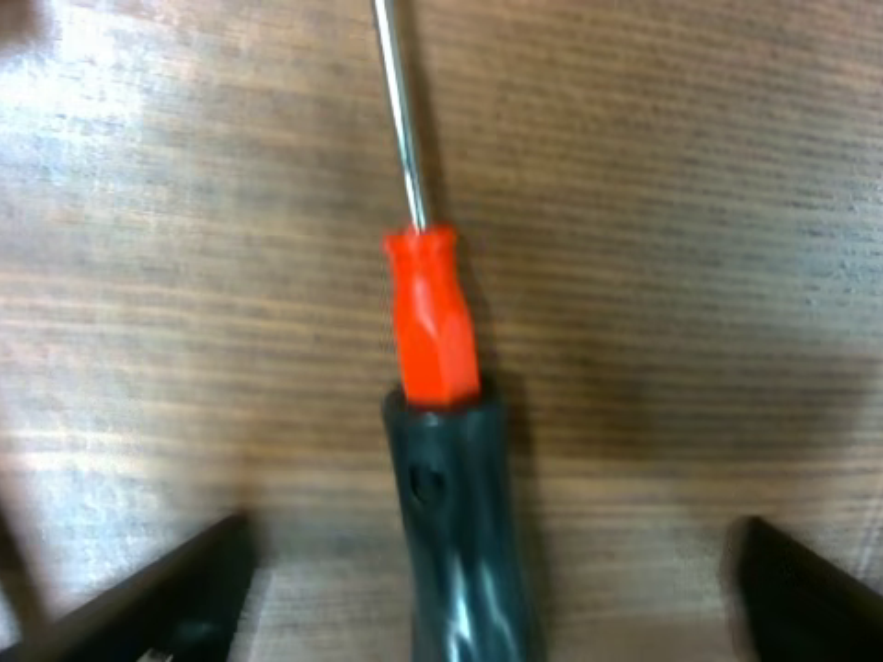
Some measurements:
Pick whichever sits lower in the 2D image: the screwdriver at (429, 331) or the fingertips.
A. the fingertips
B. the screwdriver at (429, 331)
A
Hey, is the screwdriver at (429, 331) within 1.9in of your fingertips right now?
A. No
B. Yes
B
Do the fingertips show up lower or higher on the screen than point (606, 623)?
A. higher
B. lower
A
